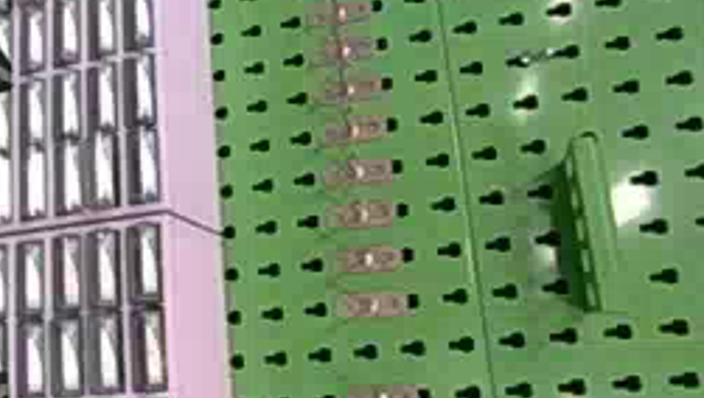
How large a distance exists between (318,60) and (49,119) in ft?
1.031

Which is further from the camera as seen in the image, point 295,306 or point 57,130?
point 295,306

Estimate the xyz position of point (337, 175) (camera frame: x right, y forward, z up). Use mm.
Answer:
(-18, 698, 27)

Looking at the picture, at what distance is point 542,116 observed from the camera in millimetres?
682

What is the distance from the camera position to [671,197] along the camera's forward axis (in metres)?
0.647

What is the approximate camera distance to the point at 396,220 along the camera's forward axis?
67.7cm

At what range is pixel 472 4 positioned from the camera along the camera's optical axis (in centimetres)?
72.1

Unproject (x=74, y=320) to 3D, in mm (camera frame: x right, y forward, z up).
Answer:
(-259, 532, -114)

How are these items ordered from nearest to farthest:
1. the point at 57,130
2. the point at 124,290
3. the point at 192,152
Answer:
the point at 124,290 → the point at 57,130 → the point at 192,152

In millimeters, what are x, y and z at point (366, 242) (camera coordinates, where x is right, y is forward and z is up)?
(13, 677, -49)

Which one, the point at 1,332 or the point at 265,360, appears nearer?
the point at 1,332

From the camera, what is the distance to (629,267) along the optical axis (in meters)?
0.637

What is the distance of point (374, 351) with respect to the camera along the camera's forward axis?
2.200 feet

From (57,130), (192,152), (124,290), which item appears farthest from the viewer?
(192,152)

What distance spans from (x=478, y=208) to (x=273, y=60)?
300 millimetres

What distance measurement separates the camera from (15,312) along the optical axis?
0.543 metres

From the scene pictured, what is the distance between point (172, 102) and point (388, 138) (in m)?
0.243

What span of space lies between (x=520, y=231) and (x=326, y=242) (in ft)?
0.671

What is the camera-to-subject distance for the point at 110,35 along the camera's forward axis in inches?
23.70

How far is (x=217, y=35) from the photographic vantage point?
30.09 inches

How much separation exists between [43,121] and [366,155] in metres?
0.349

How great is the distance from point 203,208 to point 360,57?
25.6cm

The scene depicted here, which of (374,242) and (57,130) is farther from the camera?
(374,242)
